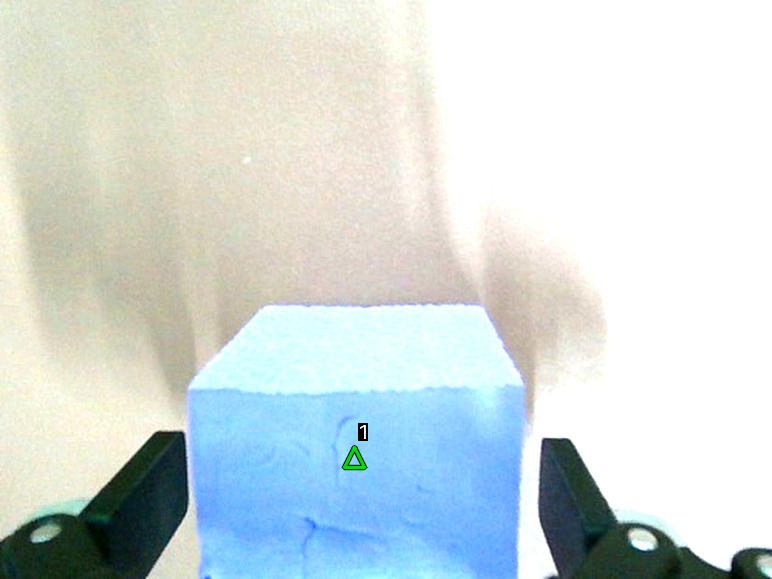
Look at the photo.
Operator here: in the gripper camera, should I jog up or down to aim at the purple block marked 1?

up

